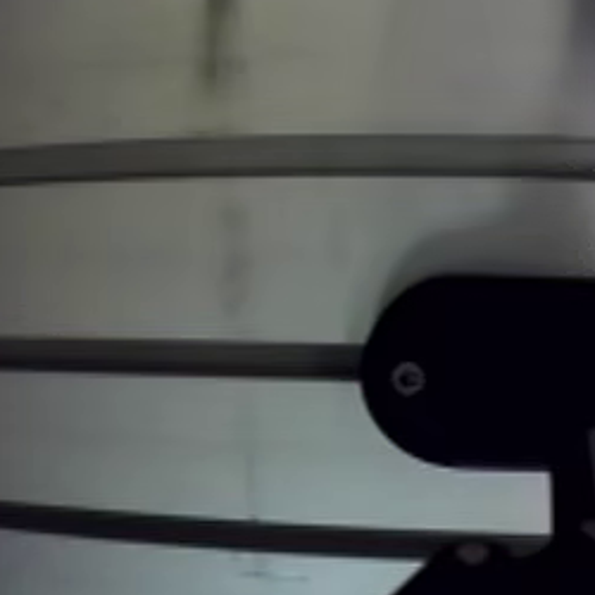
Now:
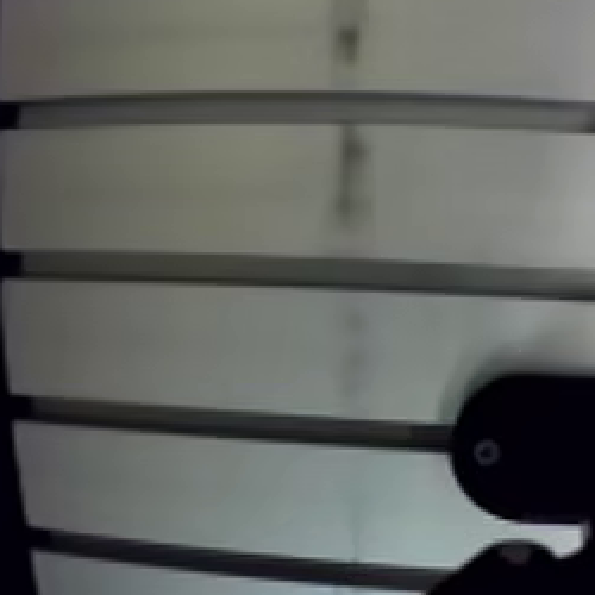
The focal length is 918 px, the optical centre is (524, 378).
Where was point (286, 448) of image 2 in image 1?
[163, 382]
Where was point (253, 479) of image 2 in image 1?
[128, 422]
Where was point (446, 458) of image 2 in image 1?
[356, 387]
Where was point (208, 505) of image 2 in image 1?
[80, 456]
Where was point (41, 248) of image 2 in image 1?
out of view
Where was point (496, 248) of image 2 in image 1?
[407, 113]
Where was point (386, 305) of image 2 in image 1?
[271, 195]
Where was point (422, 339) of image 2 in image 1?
[318, 235]
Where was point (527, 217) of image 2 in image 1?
[446, 71]
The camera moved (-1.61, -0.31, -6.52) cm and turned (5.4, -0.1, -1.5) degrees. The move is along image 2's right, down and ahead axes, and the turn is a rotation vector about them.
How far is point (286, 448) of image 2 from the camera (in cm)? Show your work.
Same point in image 1: (163, 382)
Lens distortion: too large to triangulate
Depth by eye ≈ 28.6 cm
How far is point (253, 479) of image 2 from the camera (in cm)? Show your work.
Same point in image 1: (128, 422)
Lens distortion: too large to triangulate
Depth by eye ≈ 28.9 cm
